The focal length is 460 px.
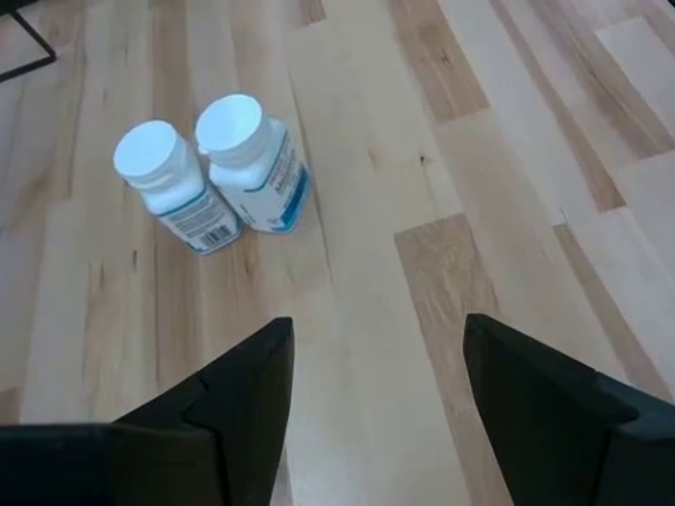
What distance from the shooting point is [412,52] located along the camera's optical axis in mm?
354

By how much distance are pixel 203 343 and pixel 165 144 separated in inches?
4.78

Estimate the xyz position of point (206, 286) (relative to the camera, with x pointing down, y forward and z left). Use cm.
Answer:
(2.2, 30.1, 8.7)

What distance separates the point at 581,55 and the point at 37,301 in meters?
0.42

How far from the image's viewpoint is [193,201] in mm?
268

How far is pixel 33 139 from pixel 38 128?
0.043 feet

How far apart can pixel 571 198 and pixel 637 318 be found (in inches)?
3.03

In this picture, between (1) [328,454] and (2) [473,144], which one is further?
(2) [473,144]

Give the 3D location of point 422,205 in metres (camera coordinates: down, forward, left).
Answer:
(-0.030, 0.290, -0.054)

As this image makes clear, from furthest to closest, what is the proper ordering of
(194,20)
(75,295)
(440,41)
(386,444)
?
(194,20) > (440,41) > (75,295) > (386,444)

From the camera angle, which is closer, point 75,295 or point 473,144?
point 473,144

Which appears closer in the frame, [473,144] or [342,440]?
[342,440]

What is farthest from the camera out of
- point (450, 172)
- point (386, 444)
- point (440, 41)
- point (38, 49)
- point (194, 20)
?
point (38, 49)

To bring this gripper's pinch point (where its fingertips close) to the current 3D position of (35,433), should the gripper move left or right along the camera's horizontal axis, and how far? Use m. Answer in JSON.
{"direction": "left", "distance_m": 0.033}

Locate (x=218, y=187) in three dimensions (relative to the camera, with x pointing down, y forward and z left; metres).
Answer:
(-0.039, 0.269, 0.070)

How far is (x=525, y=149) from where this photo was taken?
0.955ft

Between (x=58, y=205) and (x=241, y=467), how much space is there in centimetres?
37.6

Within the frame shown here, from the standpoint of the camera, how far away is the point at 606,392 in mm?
66

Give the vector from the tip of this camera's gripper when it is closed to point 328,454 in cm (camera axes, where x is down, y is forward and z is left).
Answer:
(8.5, 12.7, 1.5)

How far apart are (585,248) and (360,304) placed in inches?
5.14

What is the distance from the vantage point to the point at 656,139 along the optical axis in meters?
0.27

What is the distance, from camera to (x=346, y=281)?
27.9 centimetres

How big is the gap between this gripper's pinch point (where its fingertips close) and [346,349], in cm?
15.4

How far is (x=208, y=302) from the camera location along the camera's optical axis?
0.29 metres

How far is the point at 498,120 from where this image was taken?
306 millimetres

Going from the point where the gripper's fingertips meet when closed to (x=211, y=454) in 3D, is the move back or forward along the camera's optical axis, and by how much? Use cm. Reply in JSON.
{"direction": "back", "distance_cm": 5.3}

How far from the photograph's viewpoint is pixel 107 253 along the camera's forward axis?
0.33 m
